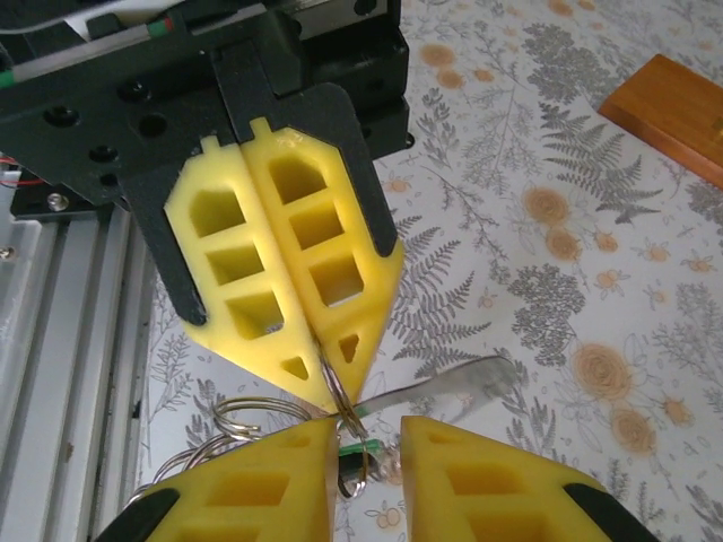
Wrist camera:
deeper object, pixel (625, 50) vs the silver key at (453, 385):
pixel (625, 50)
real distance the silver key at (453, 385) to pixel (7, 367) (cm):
28.7
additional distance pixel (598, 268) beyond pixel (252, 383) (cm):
6.7
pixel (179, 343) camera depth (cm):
29.6
